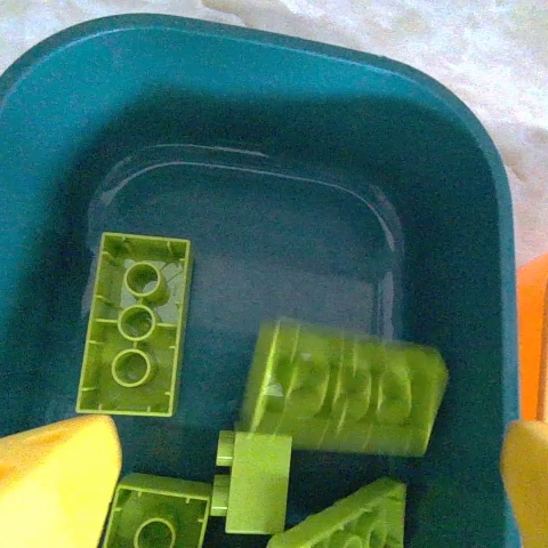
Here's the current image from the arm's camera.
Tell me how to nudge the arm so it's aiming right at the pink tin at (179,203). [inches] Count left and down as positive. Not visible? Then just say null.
null
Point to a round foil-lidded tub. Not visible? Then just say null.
null
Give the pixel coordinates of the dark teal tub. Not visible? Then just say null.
(440,125)
